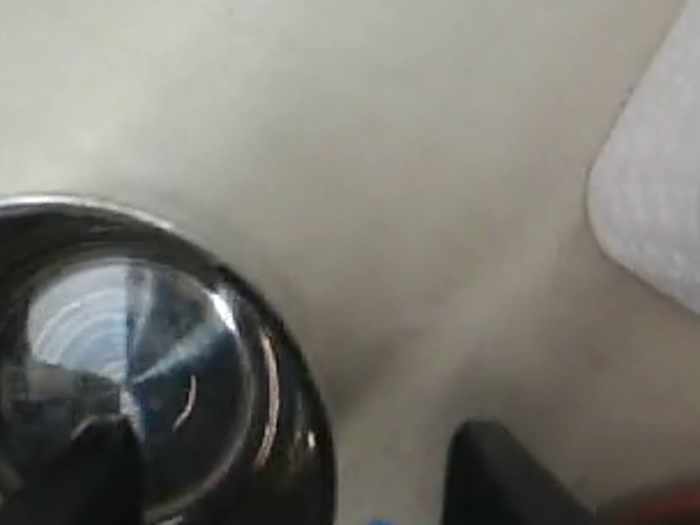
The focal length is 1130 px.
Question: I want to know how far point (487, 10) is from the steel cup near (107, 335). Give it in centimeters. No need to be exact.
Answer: Estimated: 9 centimeters.

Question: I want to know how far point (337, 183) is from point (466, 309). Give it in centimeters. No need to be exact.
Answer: Estimated: 3 centimeters.

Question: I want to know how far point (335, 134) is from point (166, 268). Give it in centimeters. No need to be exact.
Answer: Estimated: 4 centimeters.

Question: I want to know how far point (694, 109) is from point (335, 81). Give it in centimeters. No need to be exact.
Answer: Estimated: 7 centimeters.

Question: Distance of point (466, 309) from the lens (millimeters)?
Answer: 208 millimeters or so.

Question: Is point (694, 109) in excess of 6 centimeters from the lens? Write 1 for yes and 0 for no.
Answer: 1

